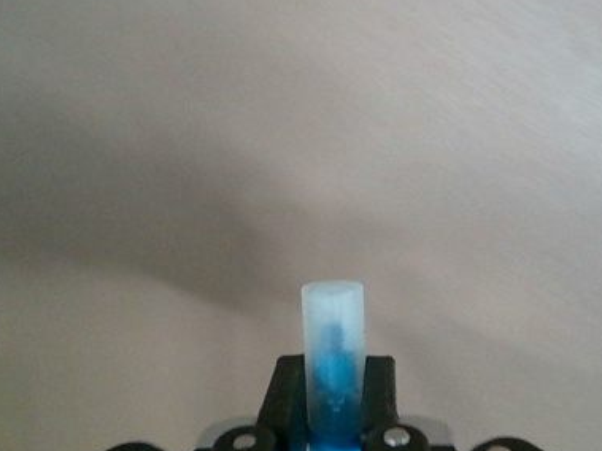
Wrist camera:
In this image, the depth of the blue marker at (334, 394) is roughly 5.7 inches.
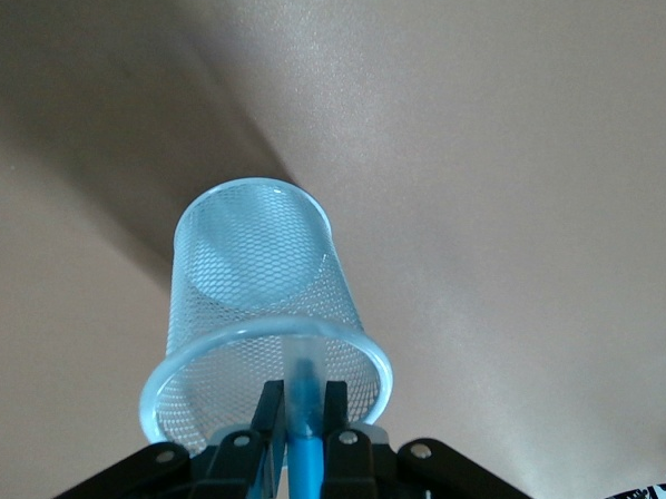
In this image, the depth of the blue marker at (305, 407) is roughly 5.4 inches.
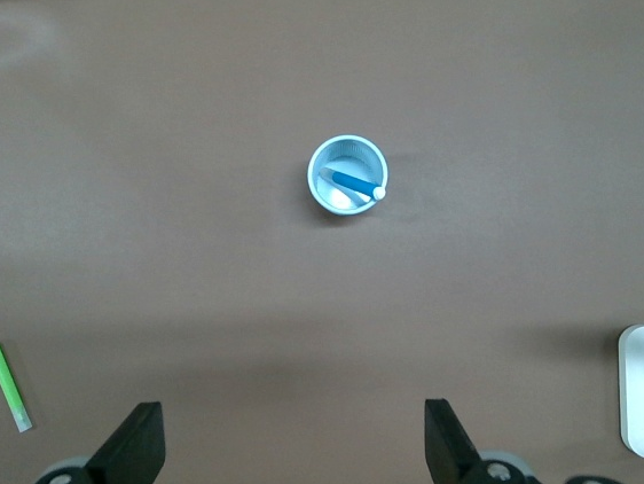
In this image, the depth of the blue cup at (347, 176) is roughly 21.2 inches.
